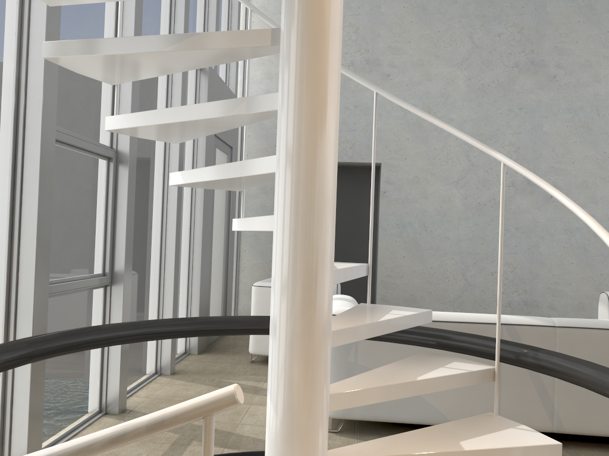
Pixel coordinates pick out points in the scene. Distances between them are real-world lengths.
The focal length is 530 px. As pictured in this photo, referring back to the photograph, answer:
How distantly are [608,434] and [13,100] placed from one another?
3427 millimetres

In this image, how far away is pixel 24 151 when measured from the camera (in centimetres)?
233

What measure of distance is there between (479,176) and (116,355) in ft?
16.3

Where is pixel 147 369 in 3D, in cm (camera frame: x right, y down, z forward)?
(-118, 106, 394)

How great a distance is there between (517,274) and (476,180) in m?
1.27

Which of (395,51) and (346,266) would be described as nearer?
(346,266)

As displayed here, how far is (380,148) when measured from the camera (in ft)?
22.1

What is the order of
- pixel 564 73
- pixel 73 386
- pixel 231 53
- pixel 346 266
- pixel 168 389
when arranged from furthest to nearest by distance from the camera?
pixel 564 73, pixel 168 389, pixel 73 386, pixel 346 266, pixel 231 53

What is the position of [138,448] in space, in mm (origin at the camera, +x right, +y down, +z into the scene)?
(-856, 1138, 2717)

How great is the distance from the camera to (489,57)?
21.7 feet

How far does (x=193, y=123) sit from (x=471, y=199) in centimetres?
524

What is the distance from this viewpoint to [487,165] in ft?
21.7

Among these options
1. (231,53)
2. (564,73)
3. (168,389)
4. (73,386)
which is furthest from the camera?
(564,73)

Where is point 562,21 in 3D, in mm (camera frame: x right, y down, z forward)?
(3212, -2569, 6555)

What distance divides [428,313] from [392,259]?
168 inches

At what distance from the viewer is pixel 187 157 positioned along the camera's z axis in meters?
4.73

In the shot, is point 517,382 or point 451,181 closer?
point 517,382

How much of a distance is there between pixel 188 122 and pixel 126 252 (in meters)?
1.52

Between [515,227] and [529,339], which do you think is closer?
[529,339]

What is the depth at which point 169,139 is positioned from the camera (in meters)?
2.37

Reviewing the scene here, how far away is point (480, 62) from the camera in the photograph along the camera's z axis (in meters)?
6.64

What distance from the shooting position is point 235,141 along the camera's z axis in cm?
609

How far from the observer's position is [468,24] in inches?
262
